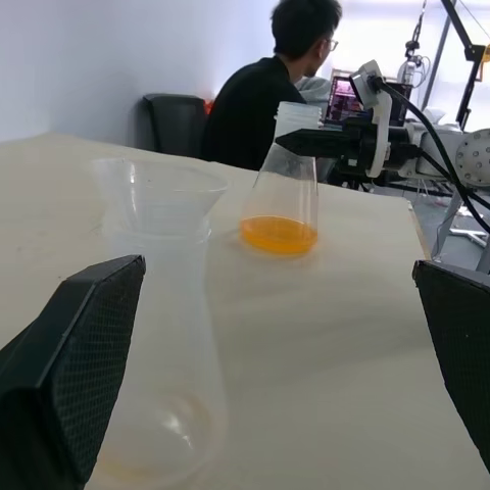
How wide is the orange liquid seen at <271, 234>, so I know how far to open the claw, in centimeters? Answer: ~4.1 cm
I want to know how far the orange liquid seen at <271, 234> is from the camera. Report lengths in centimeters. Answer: ~44.5 cm
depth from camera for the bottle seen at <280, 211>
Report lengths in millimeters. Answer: ~434 mm
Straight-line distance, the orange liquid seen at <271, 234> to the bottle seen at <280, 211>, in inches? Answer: ~1.1 in
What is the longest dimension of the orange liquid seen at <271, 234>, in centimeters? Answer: ~8.7 cm
